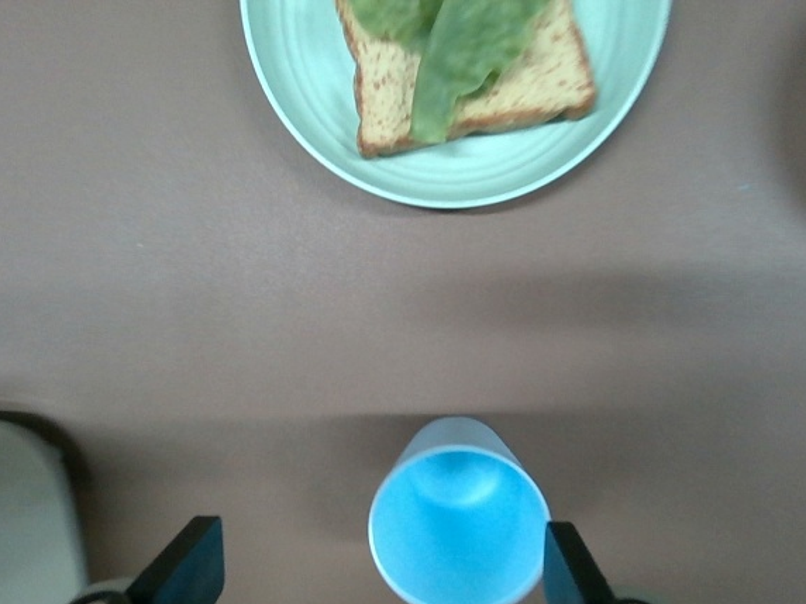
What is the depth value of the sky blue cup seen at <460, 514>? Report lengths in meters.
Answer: Close to 0.307 m.
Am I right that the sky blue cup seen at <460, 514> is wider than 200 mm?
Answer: No
